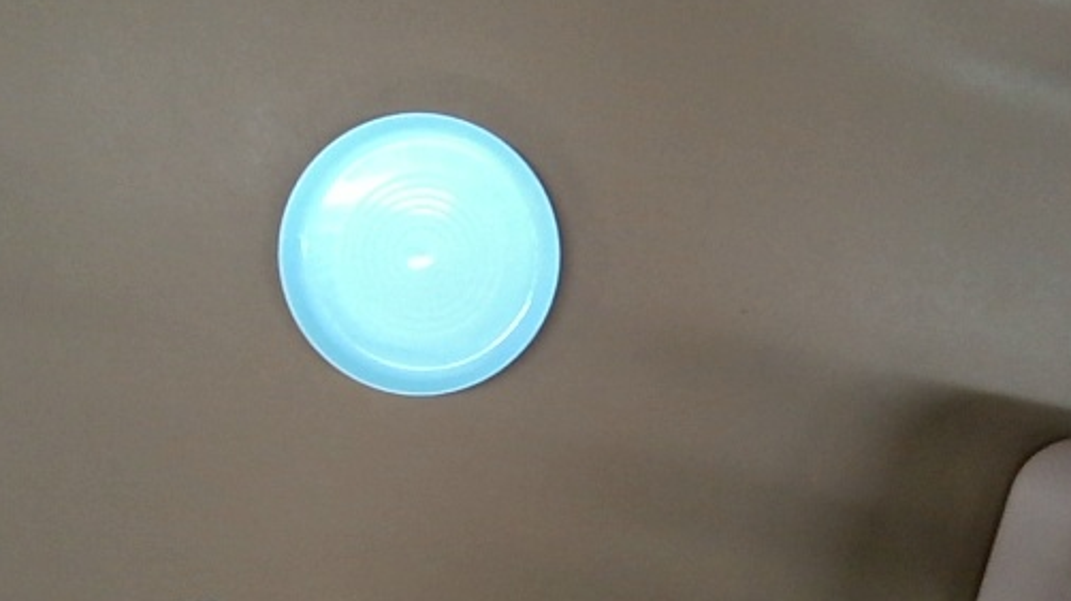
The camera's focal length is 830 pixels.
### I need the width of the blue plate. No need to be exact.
19 centimeters

